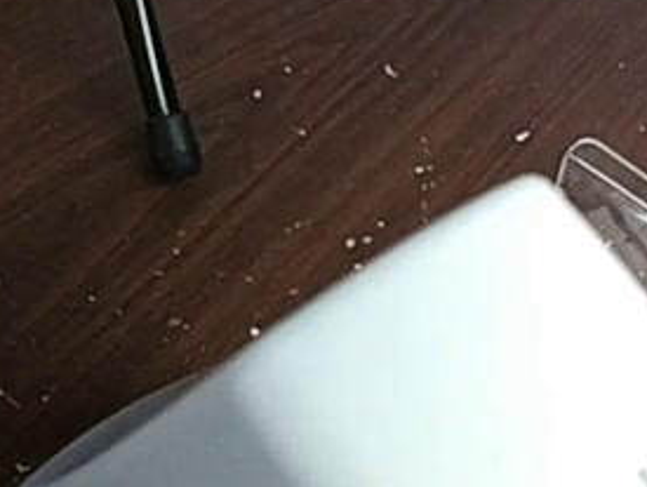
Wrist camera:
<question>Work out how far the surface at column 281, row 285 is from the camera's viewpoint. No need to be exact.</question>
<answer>Roughly 29 cm from the viewpoint.</answer>
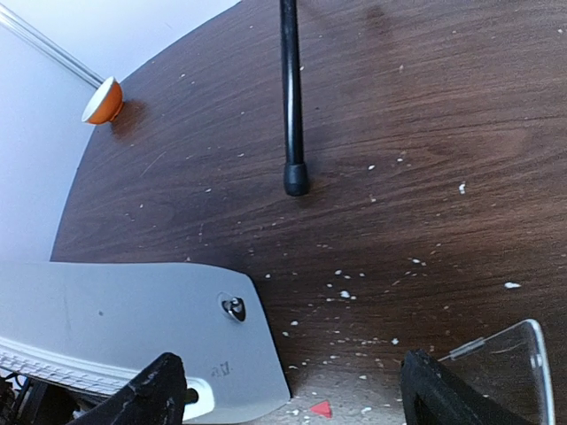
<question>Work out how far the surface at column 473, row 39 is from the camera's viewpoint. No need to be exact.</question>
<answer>Roughly 20 cm from the viewpoint.</answer>
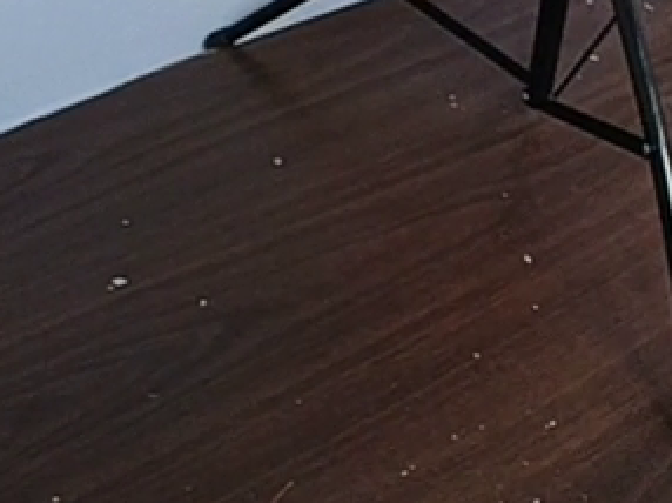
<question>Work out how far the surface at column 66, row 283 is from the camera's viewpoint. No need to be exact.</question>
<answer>Roughly 47 cm from the viewpoint.</answer>
